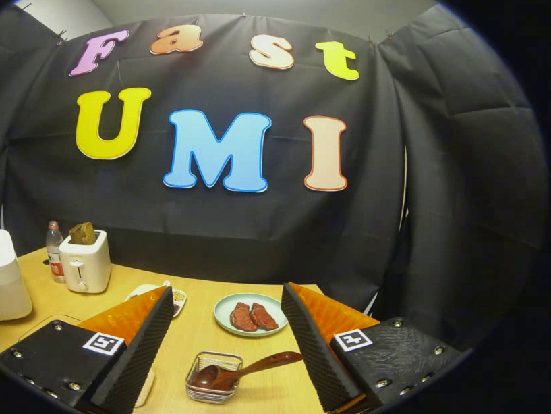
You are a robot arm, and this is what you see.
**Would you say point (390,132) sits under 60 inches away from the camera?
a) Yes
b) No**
a) Yes

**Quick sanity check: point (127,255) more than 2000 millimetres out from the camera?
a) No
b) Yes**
a) No

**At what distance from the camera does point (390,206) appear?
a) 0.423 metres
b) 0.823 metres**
b) 0.823 metres

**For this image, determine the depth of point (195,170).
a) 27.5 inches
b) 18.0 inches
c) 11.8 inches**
a) 27.5 inches

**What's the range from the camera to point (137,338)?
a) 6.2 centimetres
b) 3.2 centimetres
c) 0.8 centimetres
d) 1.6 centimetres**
a) 6.2 centimetres

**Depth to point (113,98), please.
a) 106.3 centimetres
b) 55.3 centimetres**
b) 55.3 centimetres

